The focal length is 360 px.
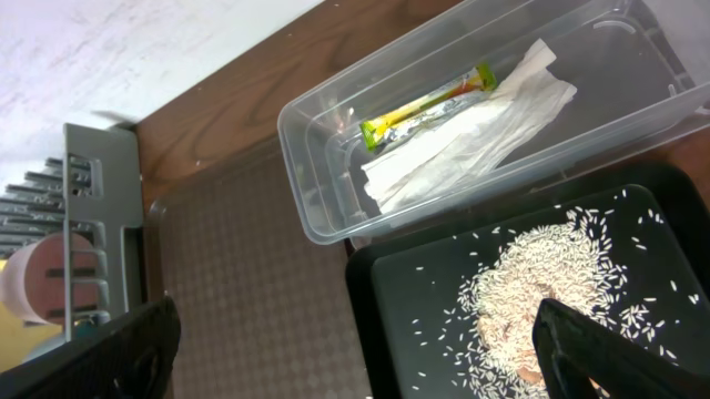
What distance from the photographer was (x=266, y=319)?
0.409 meters

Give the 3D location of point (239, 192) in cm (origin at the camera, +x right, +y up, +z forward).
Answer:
(-14.4, 0.7, 45.8)

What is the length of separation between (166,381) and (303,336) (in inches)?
12.48

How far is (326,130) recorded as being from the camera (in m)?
0.379

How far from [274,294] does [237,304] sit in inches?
2.16

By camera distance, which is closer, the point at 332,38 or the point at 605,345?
the point at 605,345

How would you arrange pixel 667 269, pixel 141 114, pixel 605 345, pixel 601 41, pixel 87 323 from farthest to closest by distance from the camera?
pixel 141 114 → pixel 87 323 → pixel 601 41 → pixel 667 269 → pixel 605 345

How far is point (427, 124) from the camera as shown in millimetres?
342

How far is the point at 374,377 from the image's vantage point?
339mm

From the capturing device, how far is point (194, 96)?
1.735ft

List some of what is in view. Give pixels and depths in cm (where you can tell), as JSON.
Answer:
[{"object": "clear tub", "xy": [323, 211]}, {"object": "white napkin", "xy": [466, 150], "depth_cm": 33.8}, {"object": "black tray", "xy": [411, 299], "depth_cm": 34.8}, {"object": "green-and-yellow wrapper", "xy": [425, 103], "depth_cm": 34.3}, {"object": "rice", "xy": [544, 289], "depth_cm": 30.0}]

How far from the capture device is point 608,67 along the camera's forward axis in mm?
307

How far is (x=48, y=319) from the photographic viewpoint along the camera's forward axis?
0.419 m

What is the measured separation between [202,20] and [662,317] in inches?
21.43

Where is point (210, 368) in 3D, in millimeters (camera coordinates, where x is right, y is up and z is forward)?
(-171, -206, 432)

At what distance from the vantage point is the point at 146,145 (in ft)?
1.834

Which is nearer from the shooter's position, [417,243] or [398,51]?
[398,51]

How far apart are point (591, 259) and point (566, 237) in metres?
0.025
